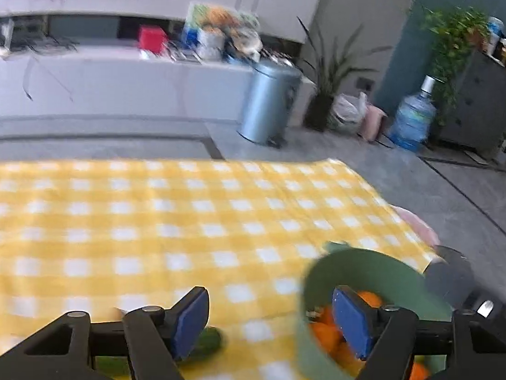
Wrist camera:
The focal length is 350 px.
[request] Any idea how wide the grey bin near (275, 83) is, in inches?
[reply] 8.7 inches
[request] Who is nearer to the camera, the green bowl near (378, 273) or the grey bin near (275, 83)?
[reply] the green bowl
